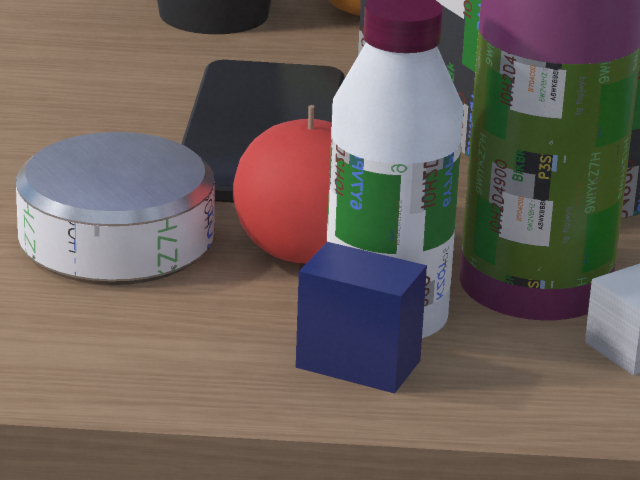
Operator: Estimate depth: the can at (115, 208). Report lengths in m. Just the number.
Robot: 0.829
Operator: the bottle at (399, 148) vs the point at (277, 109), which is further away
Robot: point at (277, 109)
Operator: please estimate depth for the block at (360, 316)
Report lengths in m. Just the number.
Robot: 0.767
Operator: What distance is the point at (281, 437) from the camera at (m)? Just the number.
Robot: 0.749
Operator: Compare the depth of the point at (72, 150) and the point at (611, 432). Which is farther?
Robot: point at (72, 150)
